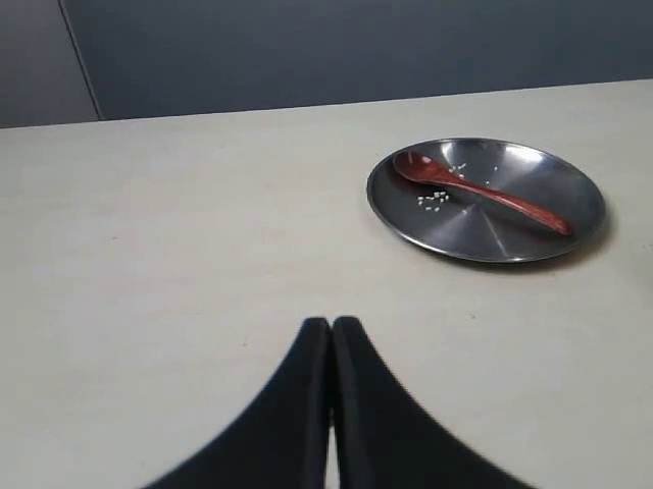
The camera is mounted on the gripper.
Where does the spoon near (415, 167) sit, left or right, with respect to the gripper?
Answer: right
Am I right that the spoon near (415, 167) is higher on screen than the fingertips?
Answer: yes
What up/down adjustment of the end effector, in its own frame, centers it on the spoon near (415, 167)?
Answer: 5 cm down
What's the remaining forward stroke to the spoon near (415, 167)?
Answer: 39 cm
